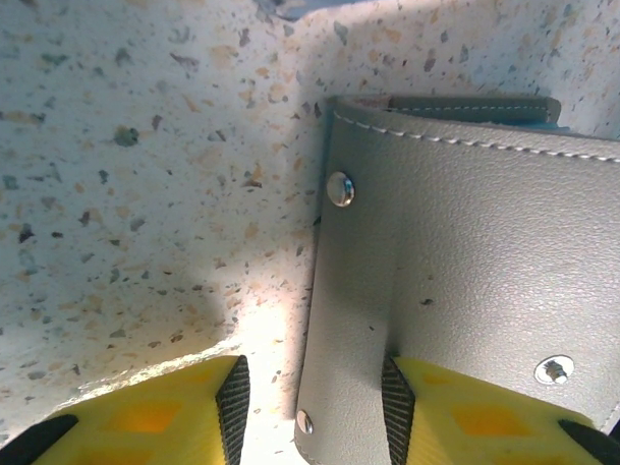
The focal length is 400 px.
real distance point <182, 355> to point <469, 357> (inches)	2.6
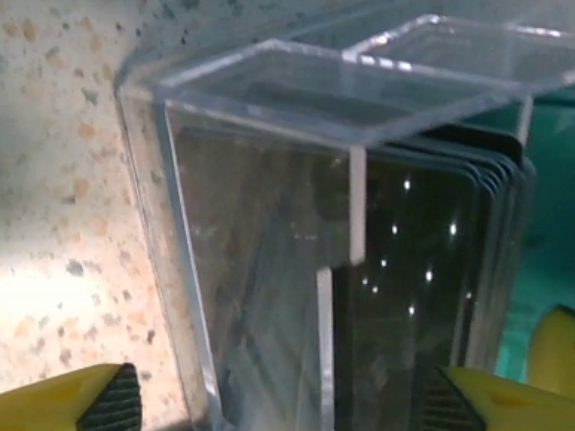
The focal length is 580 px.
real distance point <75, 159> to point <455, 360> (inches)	3.2
